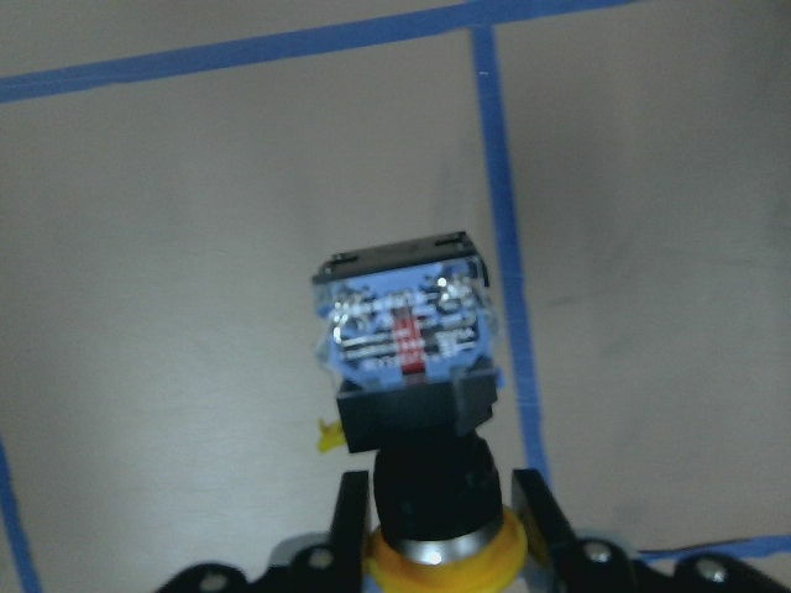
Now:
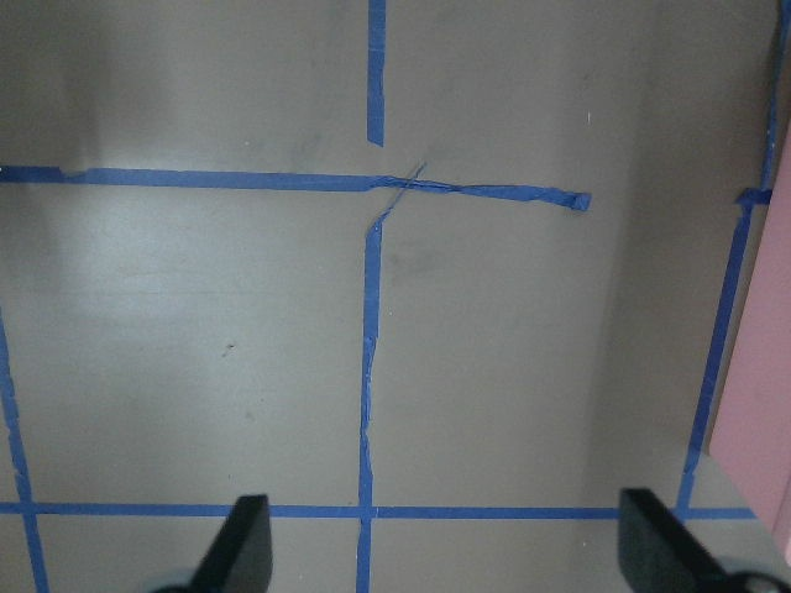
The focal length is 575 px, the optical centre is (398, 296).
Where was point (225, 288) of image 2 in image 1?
out of view
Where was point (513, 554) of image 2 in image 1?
out of view
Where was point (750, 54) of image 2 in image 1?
out of view
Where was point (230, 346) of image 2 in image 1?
out of view
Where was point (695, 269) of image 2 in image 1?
out of view
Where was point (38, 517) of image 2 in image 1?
out of view
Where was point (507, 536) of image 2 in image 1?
out of view
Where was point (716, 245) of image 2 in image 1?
out of view
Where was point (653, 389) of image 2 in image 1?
out of view
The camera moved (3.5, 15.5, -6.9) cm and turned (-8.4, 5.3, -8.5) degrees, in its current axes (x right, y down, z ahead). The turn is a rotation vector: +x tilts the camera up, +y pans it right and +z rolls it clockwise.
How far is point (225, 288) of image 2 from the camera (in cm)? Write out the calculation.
In image 1: out of view, so can't triangulate
Depth by eye ~ 37.3 cm
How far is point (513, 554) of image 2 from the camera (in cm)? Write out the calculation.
In image 1: out of view, so can't triangulate
Depth by eye ~ 43.8 cm
